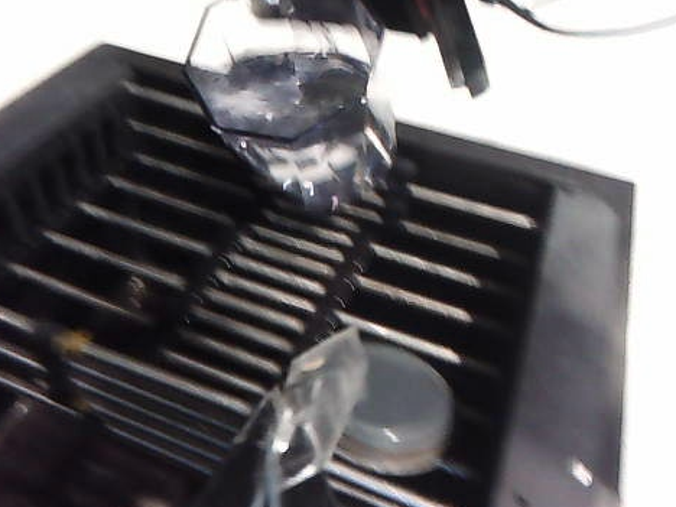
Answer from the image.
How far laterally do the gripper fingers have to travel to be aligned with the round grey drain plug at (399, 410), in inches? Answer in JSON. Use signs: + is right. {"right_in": 1.5}
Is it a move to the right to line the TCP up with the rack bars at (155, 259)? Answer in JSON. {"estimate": false}
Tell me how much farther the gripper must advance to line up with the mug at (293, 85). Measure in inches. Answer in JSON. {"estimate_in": 7.2}
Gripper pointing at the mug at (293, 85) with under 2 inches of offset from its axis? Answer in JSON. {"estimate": true}
